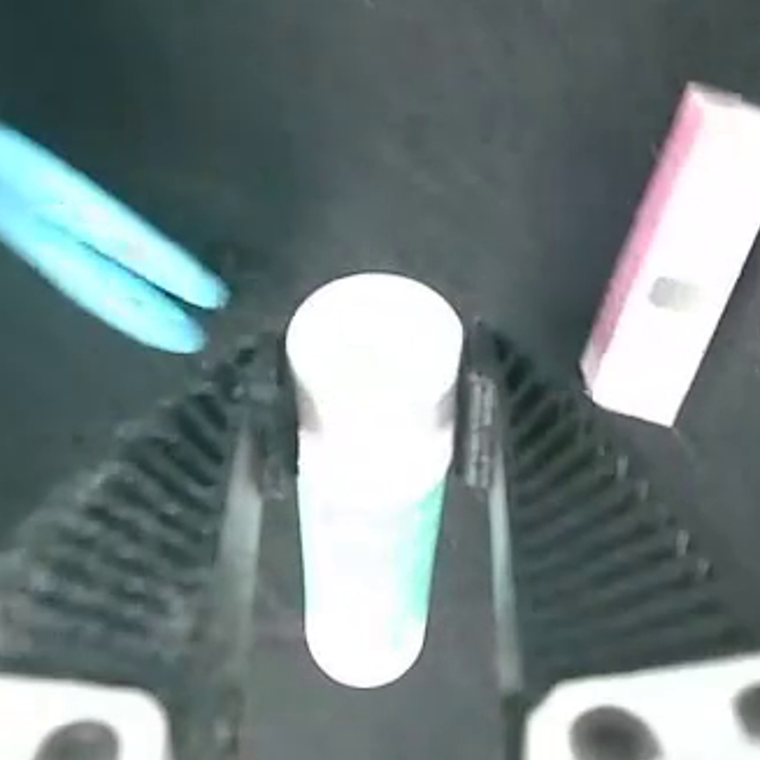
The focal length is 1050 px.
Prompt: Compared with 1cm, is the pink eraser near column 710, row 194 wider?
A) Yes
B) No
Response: A

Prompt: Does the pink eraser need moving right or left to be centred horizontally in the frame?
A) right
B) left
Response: B

